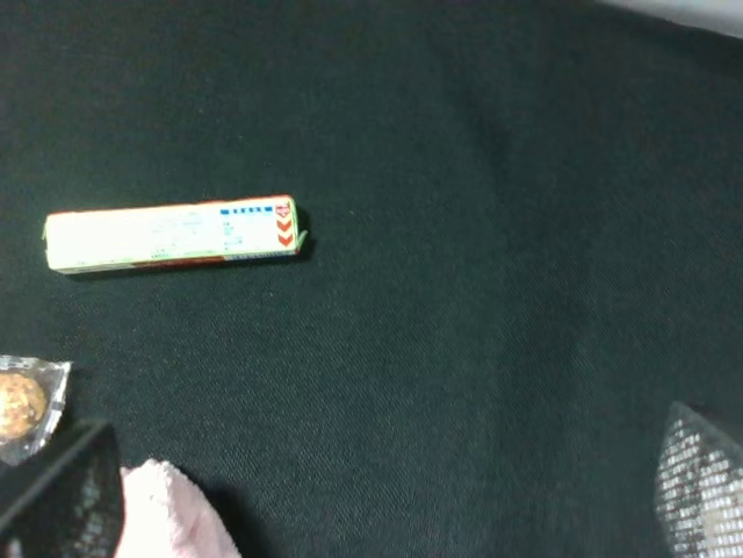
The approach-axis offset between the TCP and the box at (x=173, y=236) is 25.4cm.
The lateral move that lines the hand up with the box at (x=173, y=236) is 10.7cm left.
